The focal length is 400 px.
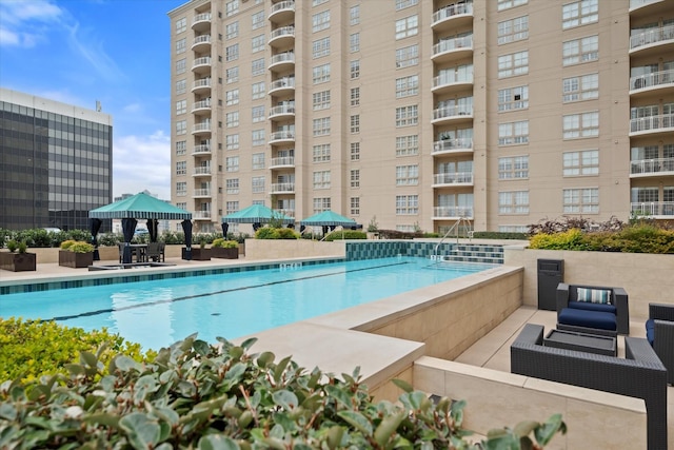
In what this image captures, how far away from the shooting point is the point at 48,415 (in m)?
1.11

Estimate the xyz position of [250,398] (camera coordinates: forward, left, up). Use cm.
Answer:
(124, 27, -54)

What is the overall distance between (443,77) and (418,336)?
992 inches

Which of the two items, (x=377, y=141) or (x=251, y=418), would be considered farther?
(x=377, y=141)

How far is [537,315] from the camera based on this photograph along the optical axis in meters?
7.30

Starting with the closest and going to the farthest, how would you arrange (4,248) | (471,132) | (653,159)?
(4,248)
(653,159)
(471,132)

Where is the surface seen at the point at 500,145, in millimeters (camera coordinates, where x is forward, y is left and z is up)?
(24953, -10158, 4899)

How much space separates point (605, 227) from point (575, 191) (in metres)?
12.1

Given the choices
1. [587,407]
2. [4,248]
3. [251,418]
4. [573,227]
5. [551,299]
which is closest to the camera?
[251,418]

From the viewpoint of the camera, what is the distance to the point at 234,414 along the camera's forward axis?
1.05 meters

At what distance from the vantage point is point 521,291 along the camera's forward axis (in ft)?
26.9

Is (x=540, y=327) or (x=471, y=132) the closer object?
(x=540, y=327)

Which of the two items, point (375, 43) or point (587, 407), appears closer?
point (587, 407)

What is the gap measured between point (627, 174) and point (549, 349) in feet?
73.2

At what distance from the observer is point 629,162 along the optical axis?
2084 centimetres

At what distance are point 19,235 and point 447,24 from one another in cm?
2579

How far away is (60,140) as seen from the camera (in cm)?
6731

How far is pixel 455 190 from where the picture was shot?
26.3m

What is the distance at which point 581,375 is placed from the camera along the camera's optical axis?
304 cm

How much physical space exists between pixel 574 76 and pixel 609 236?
18.9 metres

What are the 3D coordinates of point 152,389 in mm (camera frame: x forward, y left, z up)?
(1204, 553, -492)

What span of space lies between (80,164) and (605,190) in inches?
3010

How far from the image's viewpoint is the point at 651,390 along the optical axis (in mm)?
2859
